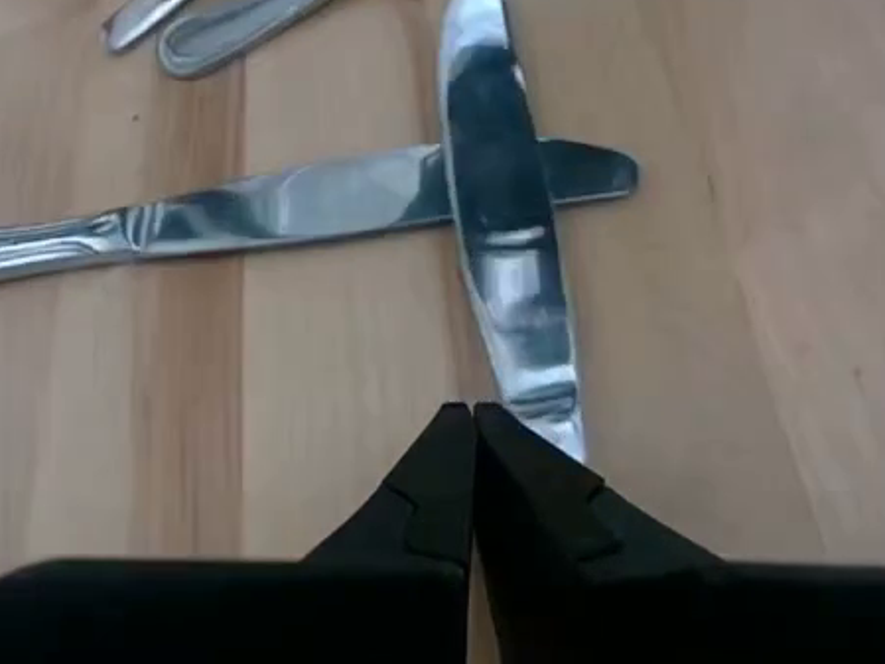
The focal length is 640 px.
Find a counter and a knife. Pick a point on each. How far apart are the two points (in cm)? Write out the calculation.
Counter: at (803, 310), depth ≈ 10.4 cm
Knife: at (505, 251), depth ≈ 11.4 cm
Gap in the image plane ≈ 4.9 cm
Depth gap = 11.4 − 10.4 = 1.0 cm
Total distance = √(gap in the image plane² + depth gap²) = √(4.9² + 1.0²) = 5.0 cm
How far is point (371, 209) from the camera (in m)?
0.126
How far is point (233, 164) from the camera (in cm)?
14.3
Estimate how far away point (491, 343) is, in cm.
11.0
